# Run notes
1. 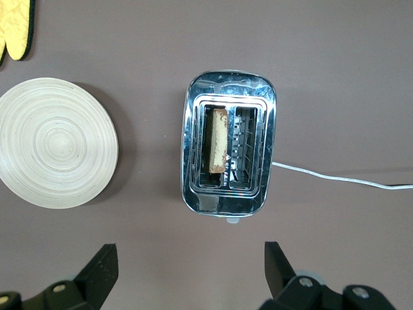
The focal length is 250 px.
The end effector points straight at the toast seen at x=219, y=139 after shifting 3.0 centimeters to the right and 6.0 centimeters up.
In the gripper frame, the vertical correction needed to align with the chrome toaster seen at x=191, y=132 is 6.9 centimeters up.
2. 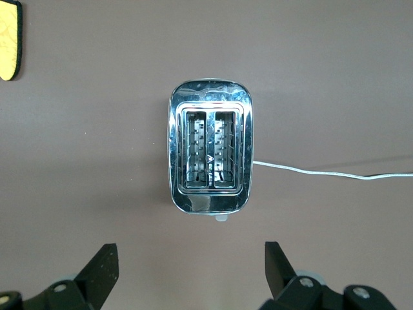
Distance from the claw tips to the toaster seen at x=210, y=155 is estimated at 30.0 centimeters.
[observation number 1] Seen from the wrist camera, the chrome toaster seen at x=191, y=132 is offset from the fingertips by 1.4 centimeters to the left.
